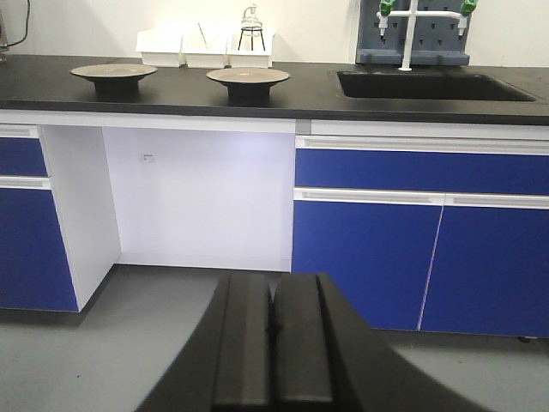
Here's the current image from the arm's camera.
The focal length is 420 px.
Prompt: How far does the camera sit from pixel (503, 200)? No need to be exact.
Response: around 110 cm

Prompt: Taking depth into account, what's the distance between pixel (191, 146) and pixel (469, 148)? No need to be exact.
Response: around 88 cm

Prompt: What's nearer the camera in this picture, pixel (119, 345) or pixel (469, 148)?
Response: pixel (469, 148)

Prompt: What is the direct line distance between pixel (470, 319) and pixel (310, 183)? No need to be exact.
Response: around 64 cm

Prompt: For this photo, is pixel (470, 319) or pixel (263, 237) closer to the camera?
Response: pixel (470, 319)

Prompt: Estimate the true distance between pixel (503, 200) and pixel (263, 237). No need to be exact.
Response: around 83 cm

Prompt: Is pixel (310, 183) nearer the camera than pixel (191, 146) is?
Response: yes

